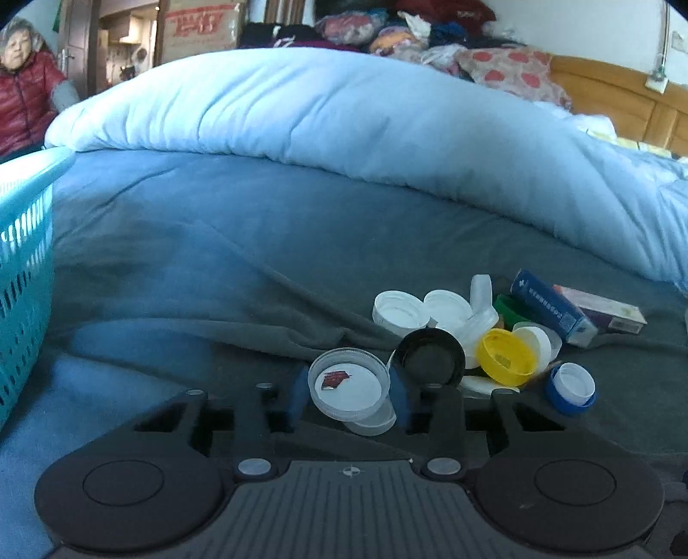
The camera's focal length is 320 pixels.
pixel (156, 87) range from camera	17 inches
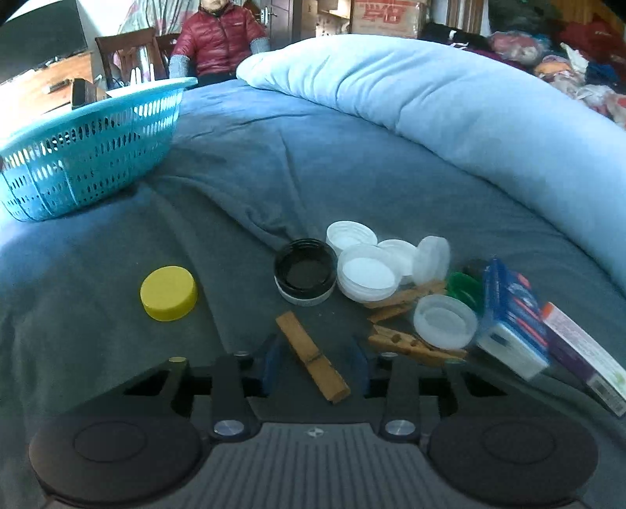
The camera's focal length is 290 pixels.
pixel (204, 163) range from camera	13 inches
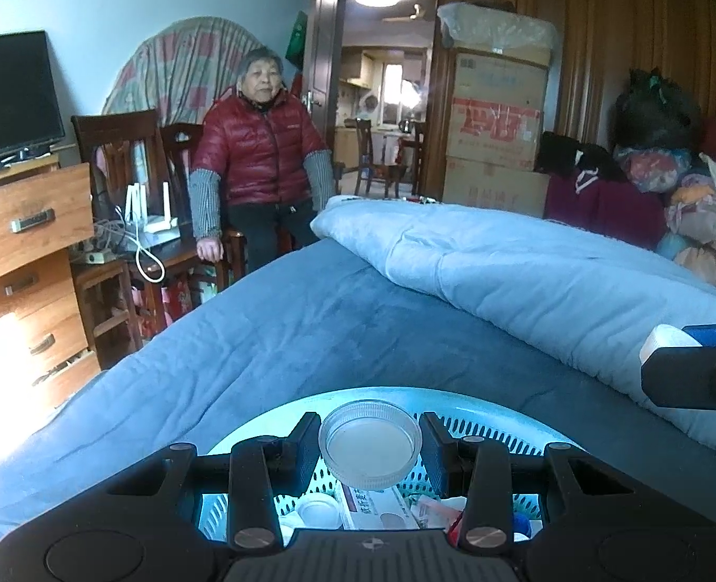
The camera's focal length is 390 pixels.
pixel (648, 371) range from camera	4 inches
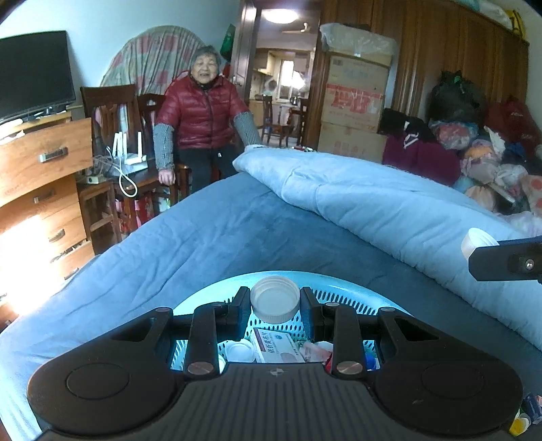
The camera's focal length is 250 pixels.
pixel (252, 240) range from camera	26 inches
